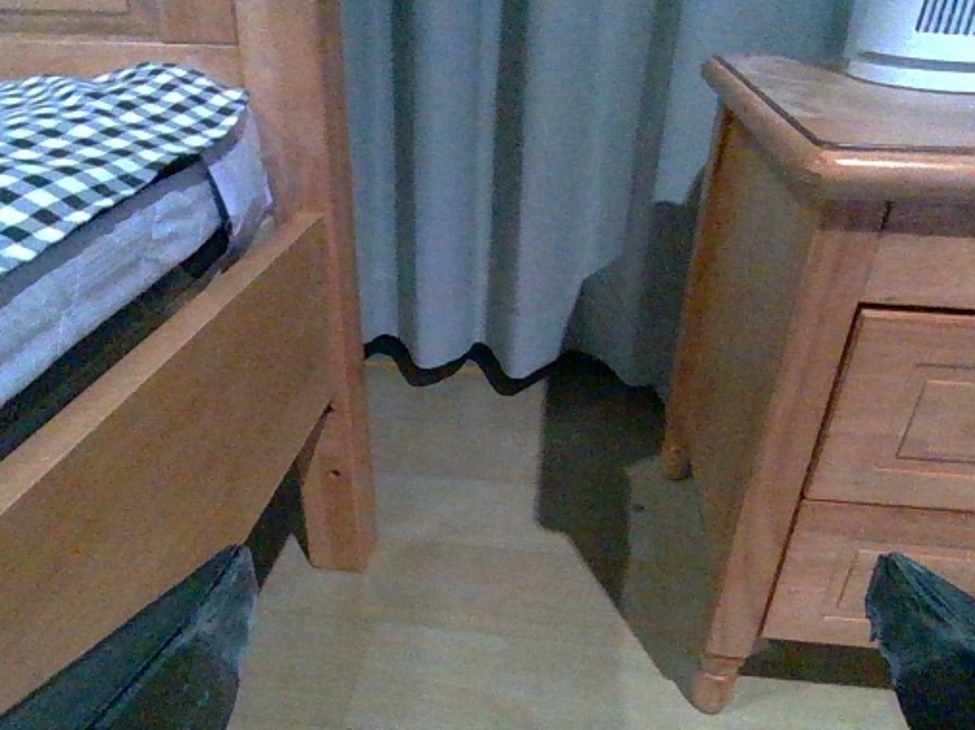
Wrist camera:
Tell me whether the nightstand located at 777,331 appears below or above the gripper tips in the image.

above

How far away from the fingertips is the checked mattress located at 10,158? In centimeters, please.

39.2

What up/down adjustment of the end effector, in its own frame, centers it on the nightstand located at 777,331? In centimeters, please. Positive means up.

-12.9

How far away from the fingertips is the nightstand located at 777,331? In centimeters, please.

43.7

